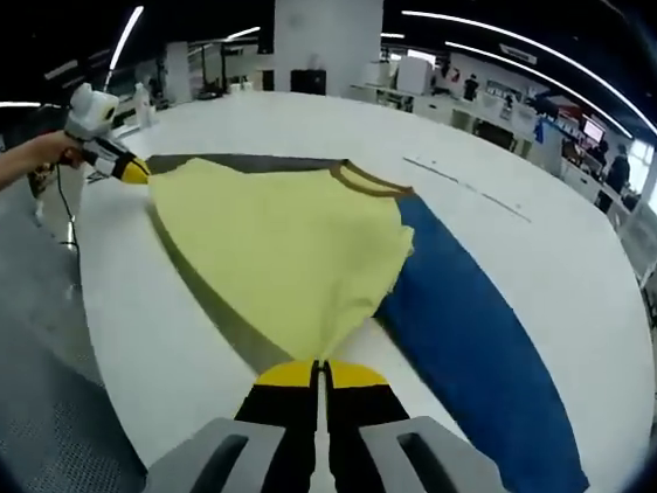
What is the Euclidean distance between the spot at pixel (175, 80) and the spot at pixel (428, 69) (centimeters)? It's about 532.1 cm.
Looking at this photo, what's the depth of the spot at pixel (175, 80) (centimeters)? About 388.0 cm from the camera.
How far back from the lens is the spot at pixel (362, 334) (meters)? 0.180 m.
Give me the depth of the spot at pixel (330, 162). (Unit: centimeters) Maybe 40.5 cm.
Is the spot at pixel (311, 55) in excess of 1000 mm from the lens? yep
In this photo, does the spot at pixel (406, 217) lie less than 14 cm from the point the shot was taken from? nope
